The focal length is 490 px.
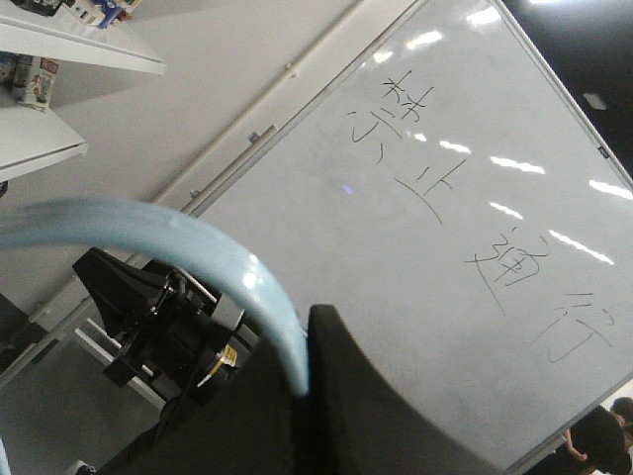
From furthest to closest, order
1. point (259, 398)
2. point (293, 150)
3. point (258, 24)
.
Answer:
point (258, 24)
point (293, 150)
point (259, 398)

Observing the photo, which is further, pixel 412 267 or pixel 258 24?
pixel 258 24

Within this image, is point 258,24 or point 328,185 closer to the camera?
point 328,185

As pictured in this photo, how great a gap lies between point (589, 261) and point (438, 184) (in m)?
0.413

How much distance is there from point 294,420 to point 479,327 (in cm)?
124.4

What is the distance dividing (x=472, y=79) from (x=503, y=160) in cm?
20.3

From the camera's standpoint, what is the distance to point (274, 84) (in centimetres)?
140.9

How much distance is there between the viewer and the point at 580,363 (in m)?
1.228

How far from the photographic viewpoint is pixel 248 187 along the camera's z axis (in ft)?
3.866

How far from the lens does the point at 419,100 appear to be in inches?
44.52

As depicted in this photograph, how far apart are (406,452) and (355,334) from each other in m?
1.210

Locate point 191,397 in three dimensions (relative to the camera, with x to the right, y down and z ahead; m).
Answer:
(-0.107, 0.167, 0.449)

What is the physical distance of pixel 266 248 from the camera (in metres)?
1.205

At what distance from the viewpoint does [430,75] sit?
1121mm

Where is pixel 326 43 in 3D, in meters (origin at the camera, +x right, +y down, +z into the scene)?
(0.054, -0.493, 1.388)

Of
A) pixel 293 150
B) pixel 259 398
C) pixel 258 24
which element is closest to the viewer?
pixel 259 398

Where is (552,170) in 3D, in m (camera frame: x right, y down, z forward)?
(0.573, -0.107, 1.152)

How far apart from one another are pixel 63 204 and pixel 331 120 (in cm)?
108.7

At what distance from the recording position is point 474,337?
4.024 feet

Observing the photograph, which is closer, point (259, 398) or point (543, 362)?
point (259, 398)

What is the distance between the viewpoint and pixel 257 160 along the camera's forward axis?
1.162 m

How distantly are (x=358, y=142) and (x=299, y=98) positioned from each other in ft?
1.151

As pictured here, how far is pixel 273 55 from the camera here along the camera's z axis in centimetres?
139.4
